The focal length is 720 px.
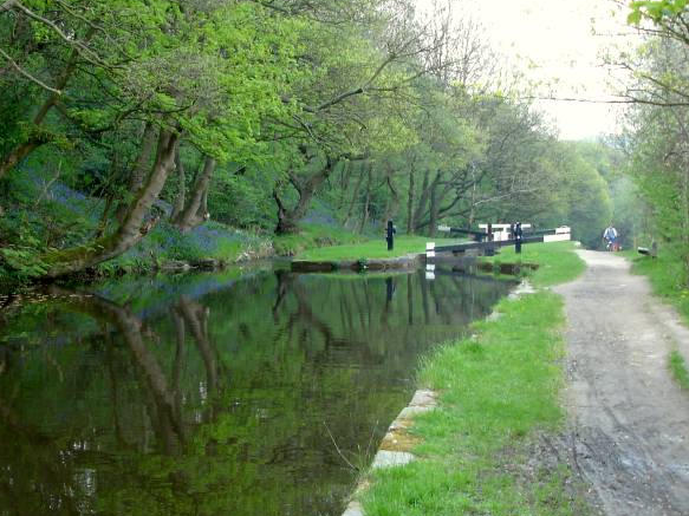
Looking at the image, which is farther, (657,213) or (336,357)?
(657,213)

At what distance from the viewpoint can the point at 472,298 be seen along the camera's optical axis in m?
19.1

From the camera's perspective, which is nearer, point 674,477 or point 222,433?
point 674,477

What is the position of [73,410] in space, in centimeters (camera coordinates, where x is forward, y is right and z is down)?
(807, -304, 171)

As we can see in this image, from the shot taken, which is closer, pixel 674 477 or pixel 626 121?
pixel 674 477

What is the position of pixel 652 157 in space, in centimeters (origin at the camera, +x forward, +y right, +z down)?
(1969, 845, -275)

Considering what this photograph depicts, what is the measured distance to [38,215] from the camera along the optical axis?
65.3 feet

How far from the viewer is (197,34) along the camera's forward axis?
16.5 metres

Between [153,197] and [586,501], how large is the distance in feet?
49.9

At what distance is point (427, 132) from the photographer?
33.9 metres

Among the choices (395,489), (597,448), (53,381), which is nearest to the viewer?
(395,489)

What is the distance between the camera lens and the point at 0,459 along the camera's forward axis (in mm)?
6567

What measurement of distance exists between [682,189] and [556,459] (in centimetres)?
1335

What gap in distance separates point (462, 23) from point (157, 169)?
26.3 m

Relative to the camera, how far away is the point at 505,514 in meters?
4.75

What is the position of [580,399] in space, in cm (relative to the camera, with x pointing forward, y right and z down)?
(776, 255, 153)

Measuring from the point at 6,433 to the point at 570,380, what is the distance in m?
6.27

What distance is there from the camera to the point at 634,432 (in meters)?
6.64

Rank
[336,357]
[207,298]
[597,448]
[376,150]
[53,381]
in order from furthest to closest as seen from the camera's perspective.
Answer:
[376,150] > [207,298] > [336,357] > [53,381] > [597,448]

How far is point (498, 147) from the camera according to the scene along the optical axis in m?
46.4

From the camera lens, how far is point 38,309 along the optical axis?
15.1 m

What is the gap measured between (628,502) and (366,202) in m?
39.8

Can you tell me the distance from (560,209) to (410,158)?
19861mm
